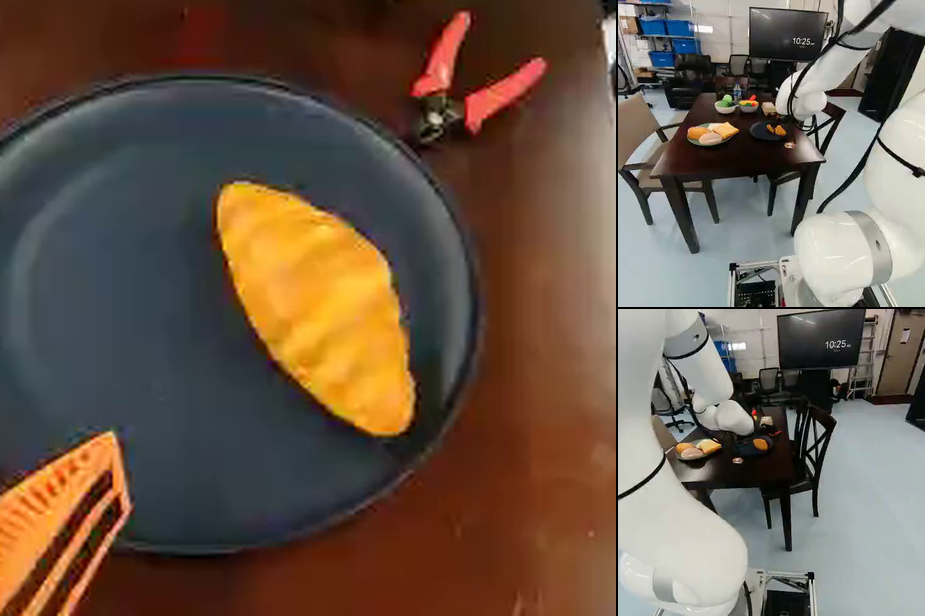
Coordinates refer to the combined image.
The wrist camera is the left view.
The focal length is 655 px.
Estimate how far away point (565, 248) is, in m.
0.38
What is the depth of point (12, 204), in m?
0.32
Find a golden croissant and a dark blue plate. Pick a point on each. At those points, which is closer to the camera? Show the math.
Golden croissant: at (317, 309), depth ~ 28.0 cm
Dark blue plate: at (70, 281), depth ~ 31.3 cm
Depths: 28.0 < 31.3
Closer: golden croissant
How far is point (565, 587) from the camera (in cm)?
29.0
